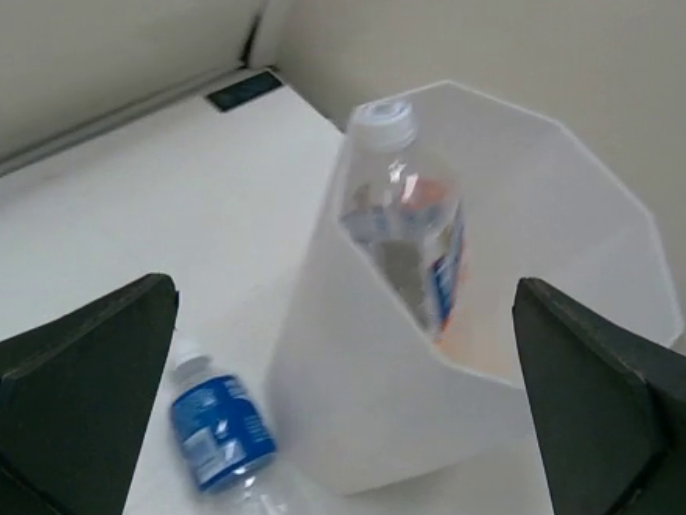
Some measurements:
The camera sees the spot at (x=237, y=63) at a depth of 767 millimetres.
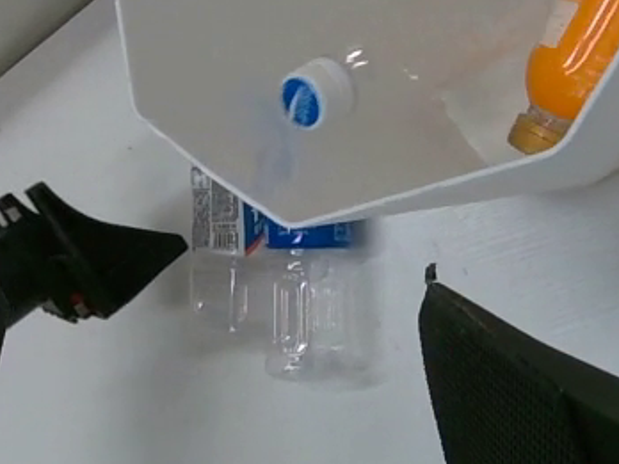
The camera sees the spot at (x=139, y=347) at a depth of 658 millimetres.
